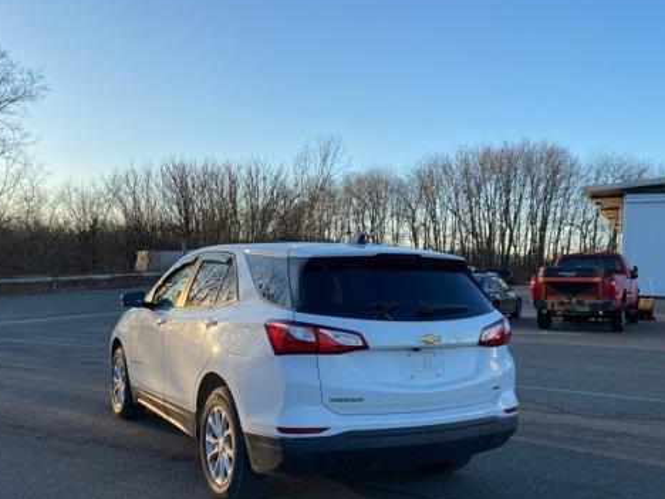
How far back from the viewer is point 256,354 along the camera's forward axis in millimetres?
4415

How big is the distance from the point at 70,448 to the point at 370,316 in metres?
3.32

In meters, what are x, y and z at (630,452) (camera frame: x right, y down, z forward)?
(2.61, 1.78, 6.24)

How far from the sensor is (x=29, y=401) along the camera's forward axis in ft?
26.3

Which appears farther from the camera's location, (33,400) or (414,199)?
(414,199)

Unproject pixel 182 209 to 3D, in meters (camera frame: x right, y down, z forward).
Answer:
(-10.42, -2.76, 48.52)

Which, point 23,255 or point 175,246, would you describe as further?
point 175,246

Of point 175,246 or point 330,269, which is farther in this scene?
point 175,246

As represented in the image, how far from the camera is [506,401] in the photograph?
4924 mm

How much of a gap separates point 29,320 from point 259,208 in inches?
1116

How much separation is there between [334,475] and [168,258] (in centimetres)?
3743

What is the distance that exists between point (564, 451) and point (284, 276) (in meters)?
3.30

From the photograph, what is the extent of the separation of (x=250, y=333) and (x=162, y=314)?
1.86 meters

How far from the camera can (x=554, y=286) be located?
58.5 ft

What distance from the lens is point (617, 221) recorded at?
197ft

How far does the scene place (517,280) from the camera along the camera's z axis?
61422 millimetres

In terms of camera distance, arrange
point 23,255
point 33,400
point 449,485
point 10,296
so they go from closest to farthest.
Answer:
point 449,485 < point 33,400 < point 10,296 < point 23,255

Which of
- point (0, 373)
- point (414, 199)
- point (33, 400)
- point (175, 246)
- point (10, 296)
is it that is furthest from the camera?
point (414, 199)

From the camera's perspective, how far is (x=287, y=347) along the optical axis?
4.24m

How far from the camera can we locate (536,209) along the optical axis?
72731 mm

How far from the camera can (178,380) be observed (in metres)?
5.57

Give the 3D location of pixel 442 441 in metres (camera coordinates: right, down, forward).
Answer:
(0.70, 1.22, 4.46)

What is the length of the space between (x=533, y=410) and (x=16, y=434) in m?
5.46
